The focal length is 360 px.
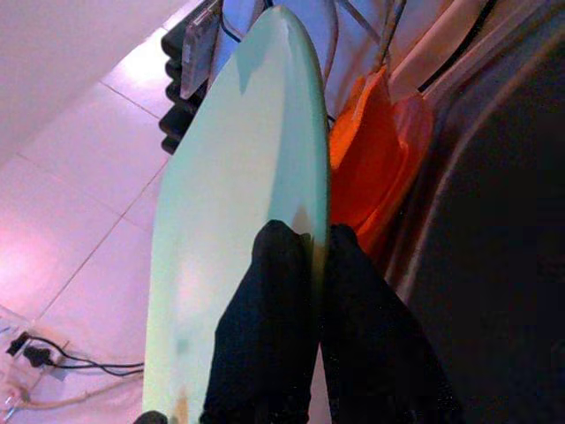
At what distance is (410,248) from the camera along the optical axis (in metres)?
0.223

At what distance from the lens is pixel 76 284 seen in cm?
77.8

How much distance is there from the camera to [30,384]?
27.58 inches

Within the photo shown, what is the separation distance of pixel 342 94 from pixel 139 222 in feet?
2.073

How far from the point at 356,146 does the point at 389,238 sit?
0.071 m

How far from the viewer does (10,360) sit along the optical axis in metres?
0.707

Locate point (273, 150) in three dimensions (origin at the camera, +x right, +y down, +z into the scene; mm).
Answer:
(-4, -22, 143)

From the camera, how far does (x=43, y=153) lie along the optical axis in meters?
0.873

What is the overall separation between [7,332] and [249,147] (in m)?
0.841

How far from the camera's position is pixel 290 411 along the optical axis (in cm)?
5.6

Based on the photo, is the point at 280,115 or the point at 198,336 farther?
the point at 198,336

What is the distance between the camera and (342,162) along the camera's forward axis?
0.840 feet

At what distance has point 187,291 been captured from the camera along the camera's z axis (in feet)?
0.679

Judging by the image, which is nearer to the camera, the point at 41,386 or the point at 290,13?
the point at 290,13

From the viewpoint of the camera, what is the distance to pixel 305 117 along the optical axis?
0.097 metres

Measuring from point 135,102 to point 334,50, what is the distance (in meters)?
0.784

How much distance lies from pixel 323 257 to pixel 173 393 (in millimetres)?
154

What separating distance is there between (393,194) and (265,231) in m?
0.208

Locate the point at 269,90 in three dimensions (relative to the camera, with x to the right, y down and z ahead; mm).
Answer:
(-6, -49, 151)

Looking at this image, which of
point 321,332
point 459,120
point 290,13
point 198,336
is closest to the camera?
point 321,332

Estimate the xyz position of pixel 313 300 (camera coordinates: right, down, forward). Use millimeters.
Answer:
(7, 22, 80)

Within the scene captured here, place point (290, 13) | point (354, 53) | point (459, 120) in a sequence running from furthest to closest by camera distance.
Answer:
point (354, 53) → point (459, 120) → point (290, 13)

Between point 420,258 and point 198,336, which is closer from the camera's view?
point 198,336
